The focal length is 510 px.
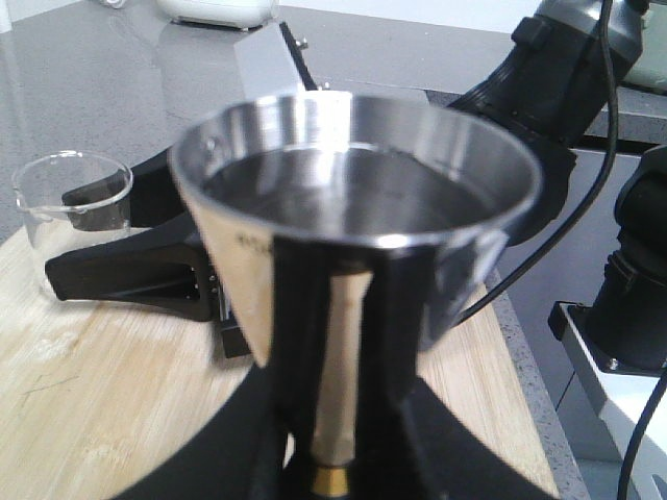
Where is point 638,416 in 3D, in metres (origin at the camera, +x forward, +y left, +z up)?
(0.366, -0.214, -0.132)

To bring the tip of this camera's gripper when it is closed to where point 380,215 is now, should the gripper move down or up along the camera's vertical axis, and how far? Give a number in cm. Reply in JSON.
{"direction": "up", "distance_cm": 3.6}

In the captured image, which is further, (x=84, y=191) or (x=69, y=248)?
(x=84, y=191)

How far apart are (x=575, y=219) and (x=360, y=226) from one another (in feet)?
0.765

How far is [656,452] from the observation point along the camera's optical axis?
0.341 m

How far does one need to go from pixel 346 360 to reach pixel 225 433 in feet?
0.072

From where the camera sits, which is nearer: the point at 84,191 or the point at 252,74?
the point at 252,74

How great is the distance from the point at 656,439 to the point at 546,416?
0.550 feet

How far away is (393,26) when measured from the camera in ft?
3.738

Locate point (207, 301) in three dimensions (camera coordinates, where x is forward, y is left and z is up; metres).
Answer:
(0.241, 0.059, -0.034)

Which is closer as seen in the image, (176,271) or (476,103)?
(176,271)

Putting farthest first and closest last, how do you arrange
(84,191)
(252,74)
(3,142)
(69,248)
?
(3,142), (84,191), (69,248), (252,74)

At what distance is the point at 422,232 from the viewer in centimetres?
9.6

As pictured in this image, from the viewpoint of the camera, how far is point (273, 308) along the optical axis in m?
0.065

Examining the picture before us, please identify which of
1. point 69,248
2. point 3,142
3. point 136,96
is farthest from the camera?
point 136,96

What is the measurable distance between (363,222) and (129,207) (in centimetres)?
18.6

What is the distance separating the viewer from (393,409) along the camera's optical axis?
78 mm

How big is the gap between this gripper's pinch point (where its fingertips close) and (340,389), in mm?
47

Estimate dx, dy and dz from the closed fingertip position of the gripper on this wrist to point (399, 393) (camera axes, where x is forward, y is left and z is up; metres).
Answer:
(-0.040, -0.010, 0.009)

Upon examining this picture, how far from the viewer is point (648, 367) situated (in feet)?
1.280

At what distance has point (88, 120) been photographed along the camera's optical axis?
1.638 ft

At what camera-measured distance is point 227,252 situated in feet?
0.214

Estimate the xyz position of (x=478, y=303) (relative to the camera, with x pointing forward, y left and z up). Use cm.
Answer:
(26.3, -7.4, -3.8)

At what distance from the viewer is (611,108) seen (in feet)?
0.856

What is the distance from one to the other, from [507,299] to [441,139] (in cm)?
24.3

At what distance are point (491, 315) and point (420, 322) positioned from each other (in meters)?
0.231

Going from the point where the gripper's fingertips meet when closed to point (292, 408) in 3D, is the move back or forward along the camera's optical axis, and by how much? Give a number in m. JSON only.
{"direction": "back", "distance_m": 0.038}
